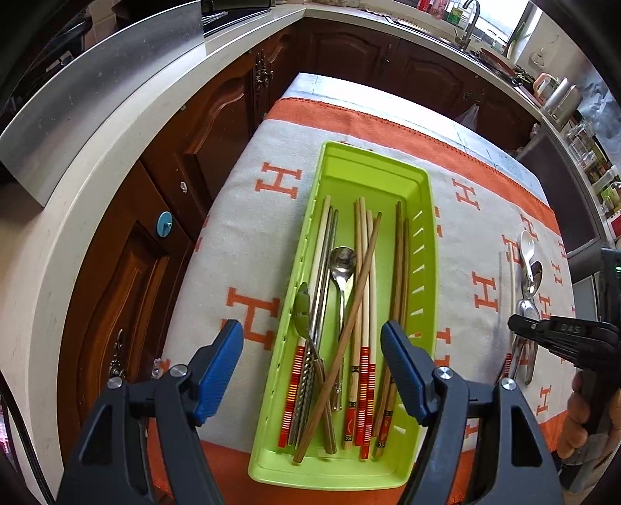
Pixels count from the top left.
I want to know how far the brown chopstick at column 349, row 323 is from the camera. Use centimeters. It's about 18.9 centimeters away.
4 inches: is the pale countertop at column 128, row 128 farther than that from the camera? yes
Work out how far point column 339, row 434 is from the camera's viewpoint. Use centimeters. That's 16.4 centimeters.
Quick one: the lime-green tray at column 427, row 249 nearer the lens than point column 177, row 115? yes
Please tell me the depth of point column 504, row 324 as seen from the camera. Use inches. Roughly 8.7 inches.
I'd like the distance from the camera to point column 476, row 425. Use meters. Somewhere near 0.171 meters.
